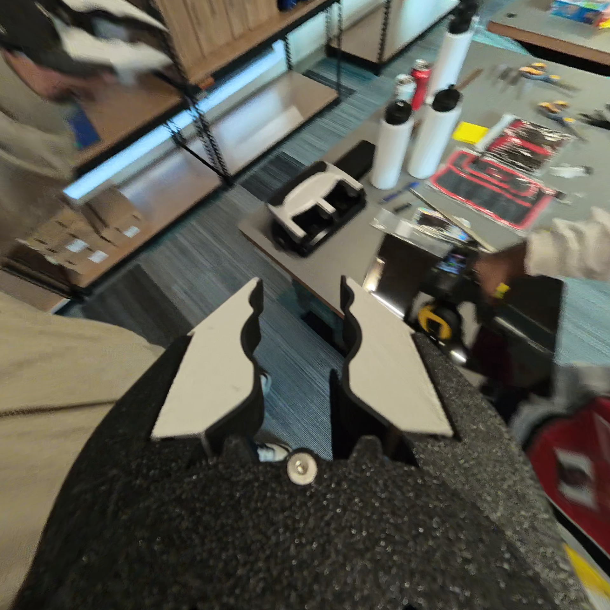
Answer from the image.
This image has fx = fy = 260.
Prompt: The spot at [344, 26] vs the spot at [89, 8]: how much deeper into the scene is the first?
Response: About 2.177 m.

Prompt: The spot at [120, 430] to the spot at [89, 8], how far?
Response: About 0.441 m.

Prompt: Find the distance between the spot at [397, 305] and the camera.
Response: About 0.623 m.

Prompt: Depth of the spot at [120, 430] from the viewer?
Response: About 0.062 m.

